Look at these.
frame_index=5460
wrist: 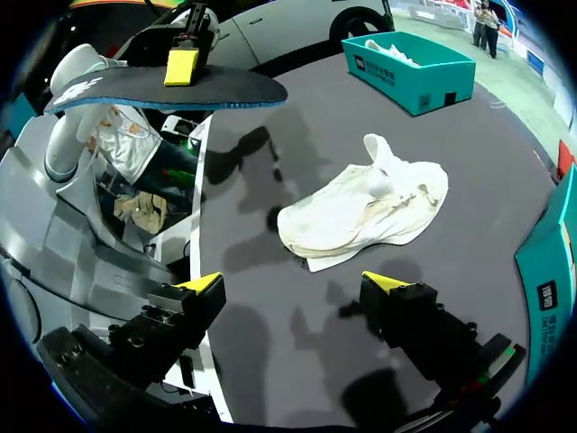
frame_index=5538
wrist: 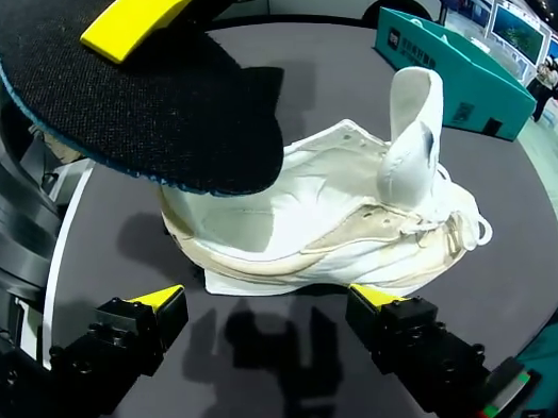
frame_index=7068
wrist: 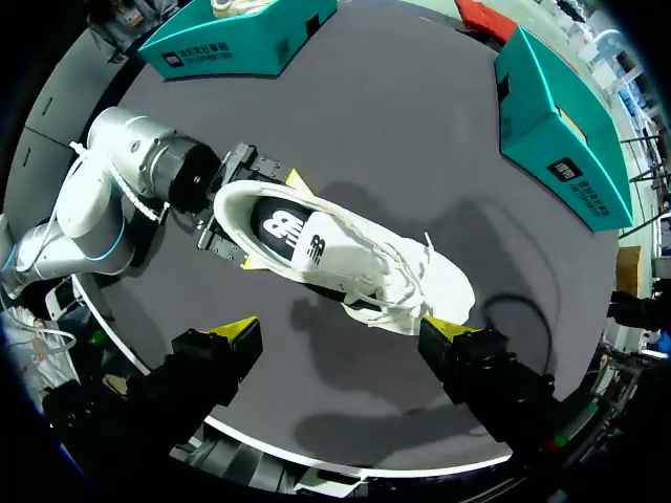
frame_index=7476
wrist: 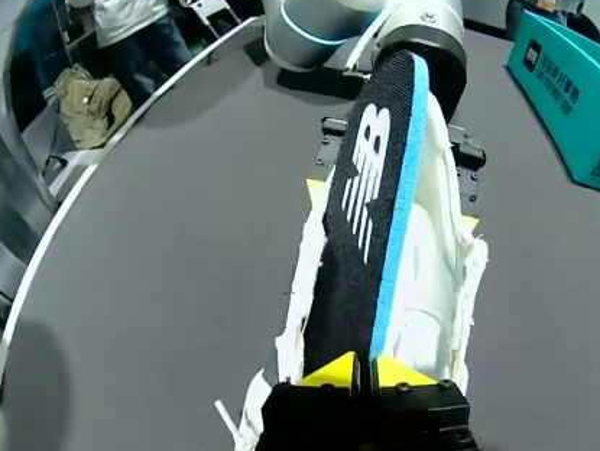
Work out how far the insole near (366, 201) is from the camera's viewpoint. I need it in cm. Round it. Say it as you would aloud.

Thirteen centimetres.

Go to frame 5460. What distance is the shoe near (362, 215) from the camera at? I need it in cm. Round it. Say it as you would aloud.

Twenty-one centimetres.

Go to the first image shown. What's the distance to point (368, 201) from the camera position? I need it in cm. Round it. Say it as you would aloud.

Twenty centimetres.

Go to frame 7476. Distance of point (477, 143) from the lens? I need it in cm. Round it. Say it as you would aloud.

Twenty-one centimetres.

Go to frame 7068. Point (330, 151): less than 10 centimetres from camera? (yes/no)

No.

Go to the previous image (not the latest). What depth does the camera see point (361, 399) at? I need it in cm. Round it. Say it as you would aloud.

Twenty-six centimetres.

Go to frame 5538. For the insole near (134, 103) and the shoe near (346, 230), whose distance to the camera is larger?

The shoe.

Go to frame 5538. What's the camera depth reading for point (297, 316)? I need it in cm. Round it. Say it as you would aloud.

Eighteen centimetres.

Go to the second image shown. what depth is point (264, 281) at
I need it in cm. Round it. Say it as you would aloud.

Fifteen centimetres.

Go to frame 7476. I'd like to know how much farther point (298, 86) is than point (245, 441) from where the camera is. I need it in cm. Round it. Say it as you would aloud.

Twenty-six centimetres.

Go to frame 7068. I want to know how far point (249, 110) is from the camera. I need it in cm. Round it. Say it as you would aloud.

Twenty-nine centimetres.

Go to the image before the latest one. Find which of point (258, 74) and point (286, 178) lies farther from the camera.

Point (258, 74).

